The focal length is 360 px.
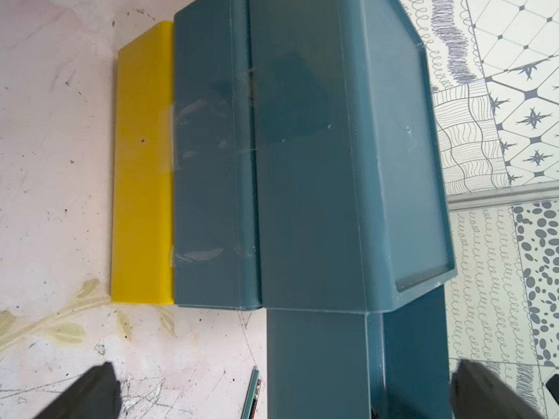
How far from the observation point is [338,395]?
0.177 m

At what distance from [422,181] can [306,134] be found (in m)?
0.124

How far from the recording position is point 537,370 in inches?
27.97

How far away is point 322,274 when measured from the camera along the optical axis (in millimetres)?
179

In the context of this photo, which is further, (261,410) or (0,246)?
(261,410)

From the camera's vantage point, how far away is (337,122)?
17.9cm

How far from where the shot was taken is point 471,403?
0.091 m

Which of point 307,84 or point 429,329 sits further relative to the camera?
point 429,329

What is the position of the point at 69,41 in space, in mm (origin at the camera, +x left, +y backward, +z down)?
(170, -284, -128)

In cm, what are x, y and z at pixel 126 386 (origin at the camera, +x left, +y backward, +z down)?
(12.1, -29.7, 13.1)

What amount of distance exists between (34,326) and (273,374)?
16.9 centimetres

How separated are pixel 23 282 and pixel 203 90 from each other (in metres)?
0.170

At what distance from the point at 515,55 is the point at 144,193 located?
541 mm

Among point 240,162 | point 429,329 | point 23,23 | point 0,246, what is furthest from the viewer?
point 429,329

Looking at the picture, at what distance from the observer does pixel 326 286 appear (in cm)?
17.8

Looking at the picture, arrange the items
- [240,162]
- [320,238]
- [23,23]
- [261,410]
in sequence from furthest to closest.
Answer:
[261,410] > [23,23] > [240,162] > [320,238]

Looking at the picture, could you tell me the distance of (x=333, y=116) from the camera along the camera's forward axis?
18.0cm

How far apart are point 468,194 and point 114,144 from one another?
32.69 inches

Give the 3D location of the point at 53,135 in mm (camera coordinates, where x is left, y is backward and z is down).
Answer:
(169, -268, -52)

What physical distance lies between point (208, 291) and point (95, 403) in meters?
0.134

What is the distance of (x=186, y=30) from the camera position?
9.97 inches

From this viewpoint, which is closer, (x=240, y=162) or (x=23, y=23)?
(x=240, y=162)

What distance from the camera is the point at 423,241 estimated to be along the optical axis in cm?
24.7
